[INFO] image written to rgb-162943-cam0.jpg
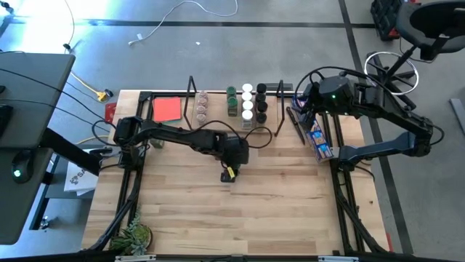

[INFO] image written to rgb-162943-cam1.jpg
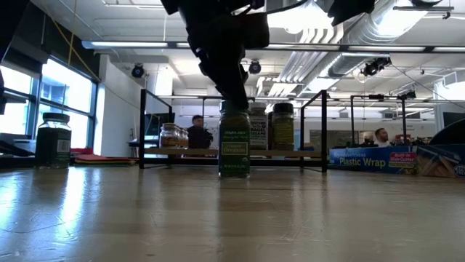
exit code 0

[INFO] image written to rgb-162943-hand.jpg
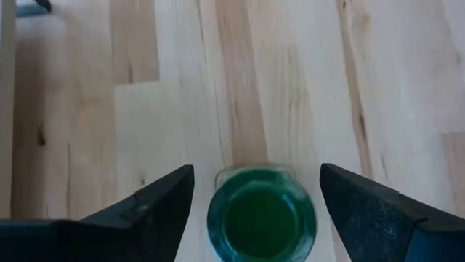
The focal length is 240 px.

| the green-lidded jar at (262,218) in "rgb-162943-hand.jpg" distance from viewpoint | 9.1 centimeters |
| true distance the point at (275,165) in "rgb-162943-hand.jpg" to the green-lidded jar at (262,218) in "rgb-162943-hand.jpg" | 11.4 centimeters |
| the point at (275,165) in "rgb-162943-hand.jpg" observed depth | 20.2 centimeters |
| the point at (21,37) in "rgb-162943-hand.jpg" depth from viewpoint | 22.2 centimeters |
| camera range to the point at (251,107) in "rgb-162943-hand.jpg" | 20.8 centimeters |
